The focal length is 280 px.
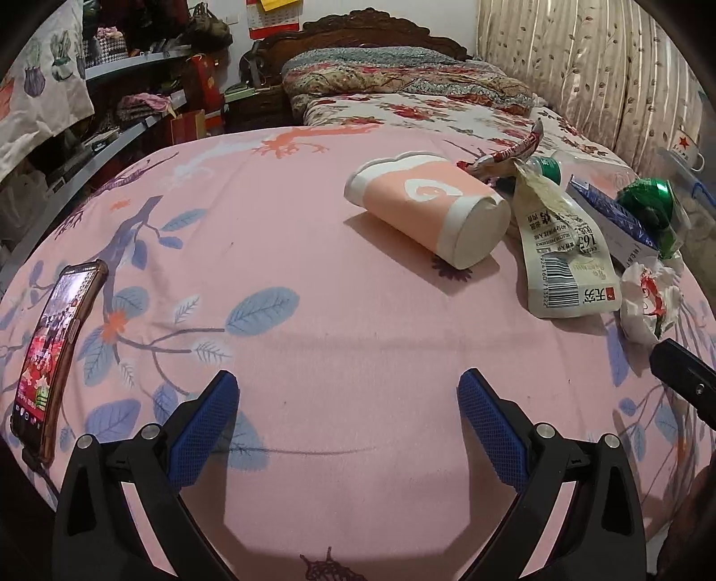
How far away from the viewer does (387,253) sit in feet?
0.565

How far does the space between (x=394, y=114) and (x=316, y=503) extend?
95.3 centimetres

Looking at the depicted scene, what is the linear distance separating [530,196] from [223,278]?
0.207 m

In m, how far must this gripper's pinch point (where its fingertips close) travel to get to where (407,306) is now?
0.046

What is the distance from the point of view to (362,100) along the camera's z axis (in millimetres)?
899

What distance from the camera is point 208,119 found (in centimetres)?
132.8

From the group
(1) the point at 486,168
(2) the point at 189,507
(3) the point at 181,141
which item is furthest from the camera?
(3) the point at 181,141

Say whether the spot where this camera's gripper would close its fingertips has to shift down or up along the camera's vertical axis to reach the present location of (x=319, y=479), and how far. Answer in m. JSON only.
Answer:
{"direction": "down", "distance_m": 0.037}

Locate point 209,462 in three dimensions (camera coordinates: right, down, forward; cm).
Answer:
(-6.2, 7.2, 9.3)

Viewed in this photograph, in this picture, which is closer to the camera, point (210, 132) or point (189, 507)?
point (189, 507)

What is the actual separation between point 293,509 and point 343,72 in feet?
4.778

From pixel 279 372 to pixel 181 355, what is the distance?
5.7cm

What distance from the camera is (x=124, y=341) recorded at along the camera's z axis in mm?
126

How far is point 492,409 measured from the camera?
3.23 inches

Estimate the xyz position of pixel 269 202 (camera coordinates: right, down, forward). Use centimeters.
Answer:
(-6.9, -8.3, 21.6)

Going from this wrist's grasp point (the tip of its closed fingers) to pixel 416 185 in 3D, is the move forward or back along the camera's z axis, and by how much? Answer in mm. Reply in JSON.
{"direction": "forward", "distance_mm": 22}

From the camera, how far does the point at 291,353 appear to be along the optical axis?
0.128 metres

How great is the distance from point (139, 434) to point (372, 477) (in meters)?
0.087

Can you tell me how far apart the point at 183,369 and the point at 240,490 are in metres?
0.067

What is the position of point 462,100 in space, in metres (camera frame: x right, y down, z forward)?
(0.570, -1.025, 1.049)

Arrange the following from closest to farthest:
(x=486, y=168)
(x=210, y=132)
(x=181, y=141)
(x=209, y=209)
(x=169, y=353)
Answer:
(x=169, y=353) < (x=486, y=168) < (x=209, y=209) < (x=181, y=141) < (x=210, y=132)

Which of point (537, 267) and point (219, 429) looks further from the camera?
point (537, 267)

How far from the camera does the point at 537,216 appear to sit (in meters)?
0.146

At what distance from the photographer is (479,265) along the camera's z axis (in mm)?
167

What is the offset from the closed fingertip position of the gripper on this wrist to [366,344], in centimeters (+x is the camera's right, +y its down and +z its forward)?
(0.8, -1.3, 0.1)

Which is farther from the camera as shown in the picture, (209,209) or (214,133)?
(214,133)

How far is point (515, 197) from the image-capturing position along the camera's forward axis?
15.6 cm
